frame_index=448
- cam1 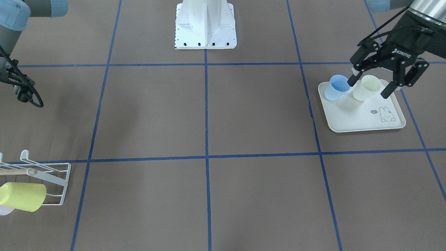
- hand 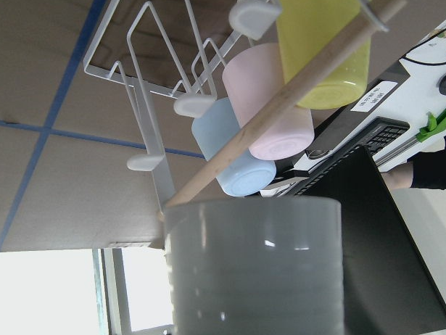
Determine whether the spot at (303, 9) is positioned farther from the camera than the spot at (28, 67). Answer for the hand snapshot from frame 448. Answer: nope
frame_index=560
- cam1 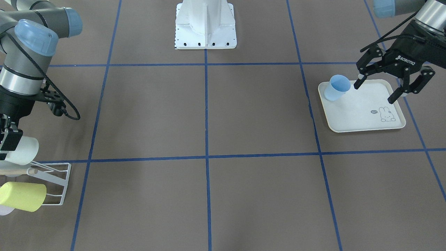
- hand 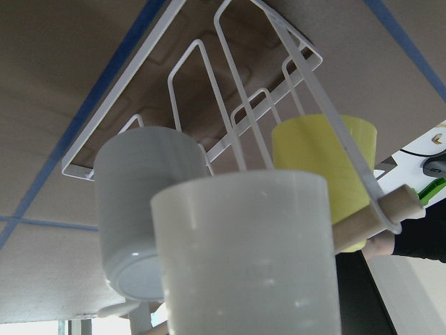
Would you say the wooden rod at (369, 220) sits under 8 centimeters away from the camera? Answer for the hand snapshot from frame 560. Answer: nope
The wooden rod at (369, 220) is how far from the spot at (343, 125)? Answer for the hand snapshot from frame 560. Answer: 5.3 centimeters
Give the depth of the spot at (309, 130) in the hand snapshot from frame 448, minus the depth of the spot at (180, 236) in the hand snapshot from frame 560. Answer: 16.2 centimeters
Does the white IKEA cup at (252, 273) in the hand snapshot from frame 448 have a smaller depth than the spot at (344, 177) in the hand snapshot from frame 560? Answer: yep
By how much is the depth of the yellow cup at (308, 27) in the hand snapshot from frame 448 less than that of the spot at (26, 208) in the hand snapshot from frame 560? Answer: 14.1 centimeters
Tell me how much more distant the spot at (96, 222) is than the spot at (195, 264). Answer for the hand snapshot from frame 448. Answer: 55.3 centimeters
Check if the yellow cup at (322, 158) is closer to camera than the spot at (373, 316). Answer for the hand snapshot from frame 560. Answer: yep
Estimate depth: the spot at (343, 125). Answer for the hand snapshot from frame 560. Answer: 18.0 centimeters
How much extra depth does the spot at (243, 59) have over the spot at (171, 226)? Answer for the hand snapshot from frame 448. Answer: 15.0 centimeters
